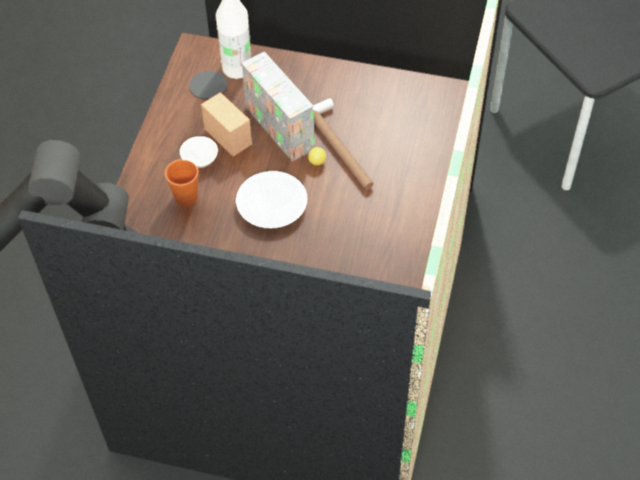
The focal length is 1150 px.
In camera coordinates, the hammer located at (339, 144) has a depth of 9.1 ft.
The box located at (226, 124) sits 9.0 ft from the camera.
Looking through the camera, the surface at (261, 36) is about 10.8 ft away.
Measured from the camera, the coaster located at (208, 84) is 9.6 ft away.
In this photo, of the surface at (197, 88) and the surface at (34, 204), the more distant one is the surface at (197, 88).
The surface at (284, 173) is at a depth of 9.0 ft.
